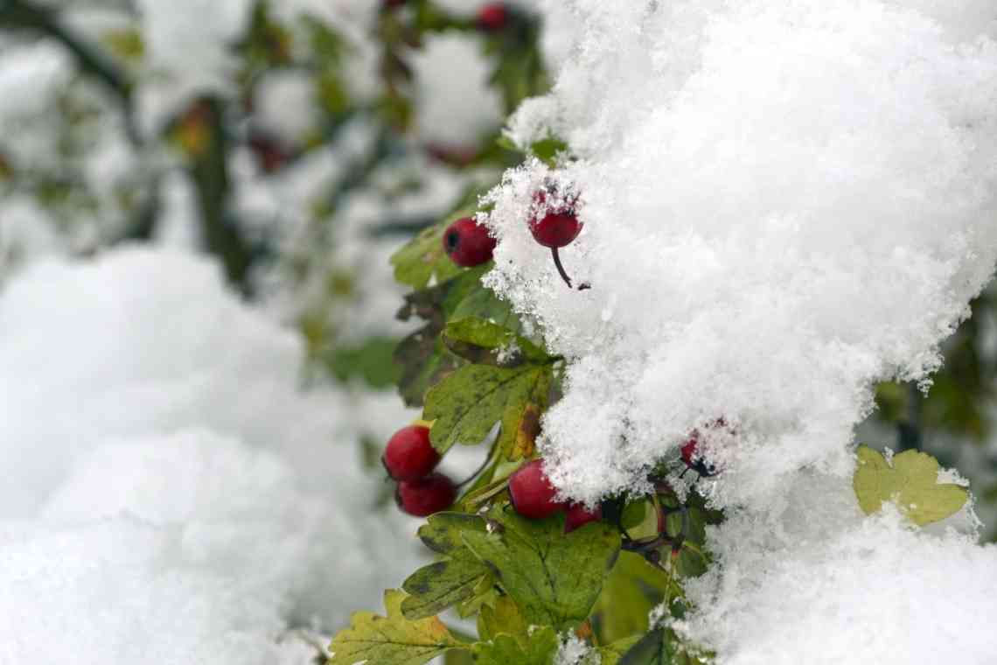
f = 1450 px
In camera coordinates, the green leaf near (x=548, y=564) has a depth of 23.0 centimetres.
The yellowing leaf near (x=905, y=486) appears at a camera distance of 22.2 centimetres.
Checking pixel (x=492, y=416) against pixel (x=166, y=548), the one with less depth is pixel (x=492, y=416).
Between the green leaf near (x=548, y=564) and the red berry near (x=426, y=494), the distance is 4.8 centimetres.
The red berry near (x=426, y=494) lies at roughly 27.2 centimetres from the camera.
